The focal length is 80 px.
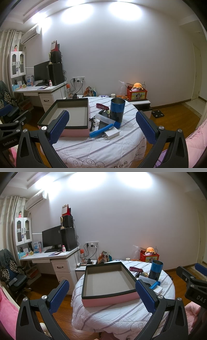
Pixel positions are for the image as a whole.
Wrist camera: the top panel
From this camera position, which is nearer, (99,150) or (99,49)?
(99,150)

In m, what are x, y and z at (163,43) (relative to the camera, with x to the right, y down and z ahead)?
(1.330, -0.986, 1.120)

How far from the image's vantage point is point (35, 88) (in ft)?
3.496

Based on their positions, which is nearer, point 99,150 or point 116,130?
point 99,150

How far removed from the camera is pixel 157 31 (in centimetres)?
106.3

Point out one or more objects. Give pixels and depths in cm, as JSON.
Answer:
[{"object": "round worktop", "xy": [98, 146], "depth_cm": 22.3}, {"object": "paper cup", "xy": [113, 95], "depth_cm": 132.4}, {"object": "red crate", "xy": [137, 95], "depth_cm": 121.6}, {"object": "monitor", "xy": [41, 71], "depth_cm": 124.7}, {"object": "white desk", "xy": [38, 90], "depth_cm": 94.4}, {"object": "white charger plug", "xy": [111, 133], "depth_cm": 26.2}]

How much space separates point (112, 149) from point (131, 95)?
1.113 metres

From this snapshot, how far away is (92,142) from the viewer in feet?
0.790

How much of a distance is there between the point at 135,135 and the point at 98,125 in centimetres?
16.4

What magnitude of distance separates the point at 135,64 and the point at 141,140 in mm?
1315

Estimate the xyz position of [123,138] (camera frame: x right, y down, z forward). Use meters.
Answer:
(0.079, 0.187, 0.248)

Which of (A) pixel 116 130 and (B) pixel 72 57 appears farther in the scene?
(B) pixel 72 57

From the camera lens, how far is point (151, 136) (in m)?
0.060

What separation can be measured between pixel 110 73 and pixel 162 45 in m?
1.356

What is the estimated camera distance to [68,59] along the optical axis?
4.347 ft

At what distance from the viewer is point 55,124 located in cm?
7.2

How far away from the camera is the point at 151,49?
3.921 feet

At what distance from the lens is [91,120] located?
0.368 m
